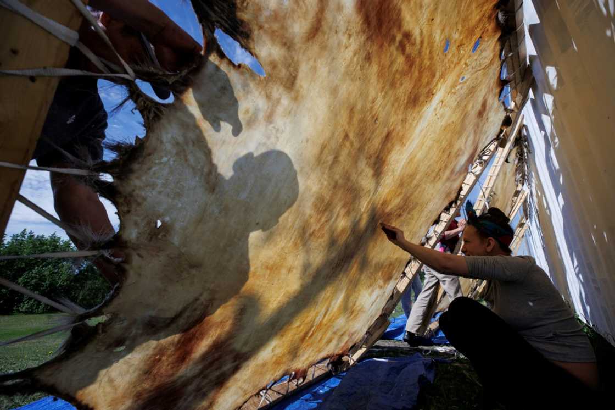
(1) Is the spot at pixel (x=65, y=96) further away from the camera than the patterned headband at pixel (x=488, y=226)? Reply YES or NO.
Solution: NO
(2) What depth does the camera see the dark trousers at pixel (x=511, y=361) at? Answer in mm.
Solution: 1375 mm
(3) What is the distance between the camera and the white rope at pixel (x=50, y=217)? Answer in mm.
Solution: 816 mm
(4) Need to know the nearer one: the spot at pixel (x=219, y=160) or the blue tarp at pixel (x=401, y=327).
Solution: The spot at pixel (x=219, y=160)
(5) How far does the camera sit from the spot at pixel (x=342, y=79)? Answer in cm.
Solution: 112.6 cm
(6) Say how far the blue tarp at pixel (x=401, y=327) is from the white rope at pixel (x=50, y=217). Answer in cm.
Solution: 339.4 cm
